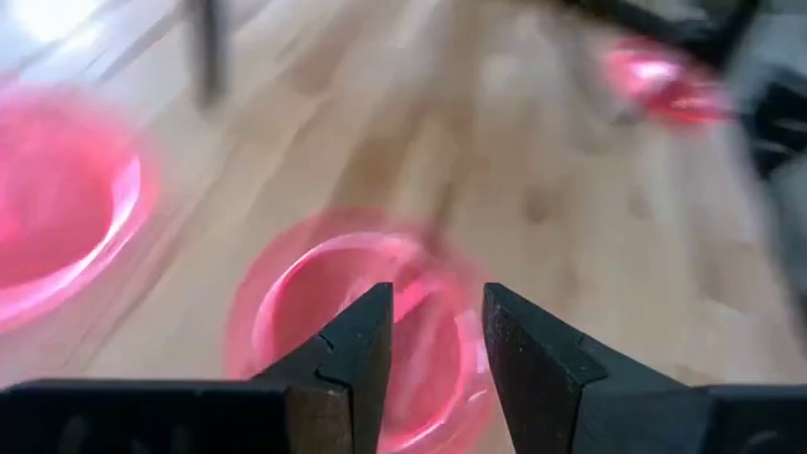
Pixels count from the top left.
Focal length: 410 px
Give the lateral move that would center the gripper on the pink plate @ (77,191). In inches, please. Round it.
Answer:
8 in left
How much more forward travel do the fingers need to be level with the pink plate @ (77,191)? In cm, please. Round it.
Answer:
14 cm
